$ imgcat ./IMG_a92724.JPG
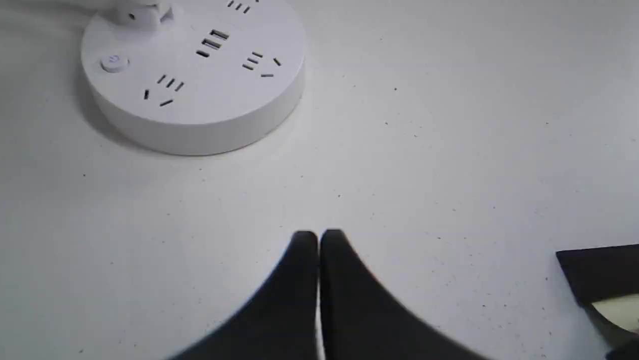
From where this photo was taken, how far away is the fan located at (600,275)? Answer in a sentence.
Looking through the camera, the fan located at (600,275) is about 27.2 centimetres away.
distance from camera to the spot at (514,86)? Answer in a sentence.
The spot at (514,86) has a depth from the camera of 34.7 centimetres.
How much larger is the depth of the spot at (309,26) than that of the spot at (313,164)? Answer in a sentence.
The offset in depth of the spot at (309,26) relative to the spot at (313,164) is 6.8 centimetres.
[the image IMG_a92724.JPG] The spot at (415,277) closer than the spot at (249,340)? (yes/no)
No
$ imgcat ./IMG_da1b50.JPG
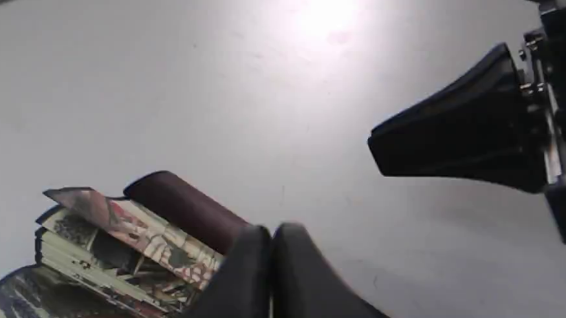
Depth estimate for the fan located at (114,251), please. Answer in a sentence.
Along the camera's viewing axis, the fan located at (114,251) is 25.3 centimetres out.
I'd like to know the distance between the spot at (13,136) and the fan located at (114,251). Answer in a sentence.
The vector from the spot at (13,136) to the fan located at (114,251) has a length of 14.0 centimetres.
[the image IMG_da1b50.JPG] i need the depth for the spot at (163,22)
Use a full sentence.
The camera's distance to the spot at (163,22) comes out to 48.4 centimetres.
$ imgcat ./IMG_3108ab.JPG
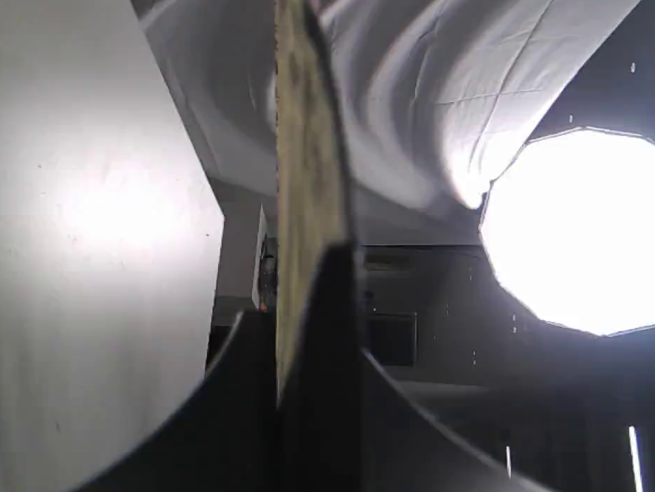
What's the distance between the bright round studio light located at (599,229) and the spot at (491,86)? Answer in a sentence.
The 3D distance between the bright round studio light located at (599,229) and the spot at (491,86) comes to 111.1 centimetres.
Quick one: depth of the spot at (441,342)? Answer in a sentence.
Seen from the camera, the spot at (441,342) lies at a depth of 571.2 centimetres.
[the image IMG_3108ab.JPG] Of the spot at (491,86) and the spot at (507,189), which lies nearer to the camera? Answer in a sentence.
Comparing the spot at (491,86) and the spot at (507,189), the smaller distance from the camera belongs to the spot at (491,86).
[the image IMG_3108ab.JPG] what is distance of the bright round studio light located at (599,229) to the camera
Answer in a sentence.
The bright round studio light located at (599,229) lies at roughly 295.9 centimetres from the camera.
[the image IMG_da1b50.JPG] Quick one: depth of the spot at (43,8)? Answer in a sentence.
Along the camera's viewing axis, the spot at (43,8) is 48.2 centimetres out.
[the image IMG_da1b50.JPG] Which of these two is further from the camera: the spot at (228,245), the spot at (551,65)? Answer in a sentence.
Of the spot at (228,245) and the spot at (551,65), the camera is farther from the spot at (228,245).
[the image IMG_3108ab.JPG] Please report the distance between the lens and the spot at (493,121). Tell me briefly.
The spot at (493,121) sits 248.8 centimetres from the camera.
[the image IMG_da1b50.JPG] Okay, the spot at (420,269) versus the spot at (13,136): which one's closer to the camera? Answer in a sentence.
When the spot at (420,269) and the spot at (13,136) are compared by distance to the camera, the closer is the spot at (420,269).
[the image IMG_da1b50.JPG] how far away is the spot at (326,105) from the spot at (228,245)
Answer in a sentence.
The Euclidean distance from the spot at (228,245) to the spot at (326,105) measures 15.2 centimetres.
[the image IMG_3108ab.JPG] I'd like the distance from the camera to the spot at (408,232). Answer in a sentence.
From the lens, the spot at (408,232) is about 367.3 centimetres away.
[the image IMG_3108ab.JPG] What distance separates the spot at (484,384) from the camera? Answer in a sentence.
The spot at (484,384) lies at roughly 545.1 centimetres from the camera.
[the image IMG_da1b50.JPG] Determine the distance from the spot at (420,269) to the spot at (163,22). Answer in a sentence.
The 3D distance between the spot at (420,269) and the spot at (163,22) comes to 30.3 centimetres.
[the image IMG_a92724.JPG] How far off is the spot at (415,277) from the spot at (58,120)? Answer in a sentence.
The distance of the spot at (58,120) from the spot at (415,277) is about 24.5 centimetres.
